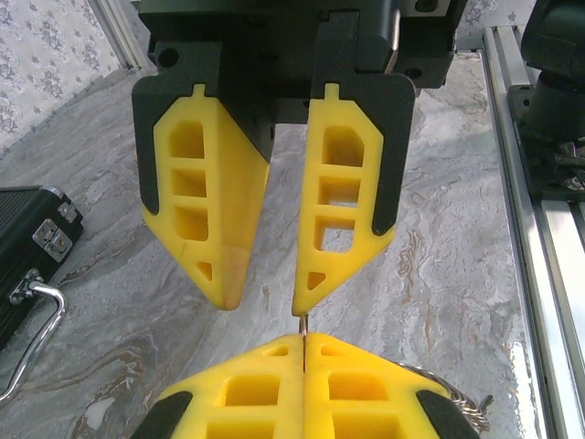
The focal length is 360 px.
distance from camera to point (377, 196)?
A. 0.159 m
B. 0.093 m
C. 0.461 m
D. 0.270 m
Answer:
B.
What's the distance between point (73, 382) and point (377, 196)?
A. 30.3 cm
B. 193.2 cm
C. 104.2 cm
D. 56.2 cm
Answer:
A.
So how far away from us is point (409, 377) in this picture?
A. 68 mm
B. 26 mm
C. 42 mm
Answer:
A.
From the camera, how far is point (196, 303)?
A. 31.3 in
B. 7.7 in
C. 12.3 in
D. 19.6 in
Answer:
C.
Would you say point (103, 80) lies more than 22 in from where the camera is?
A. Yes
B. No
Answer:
A.
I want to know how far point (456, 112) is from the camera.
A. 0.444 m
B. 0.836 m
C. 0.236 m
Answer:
A.
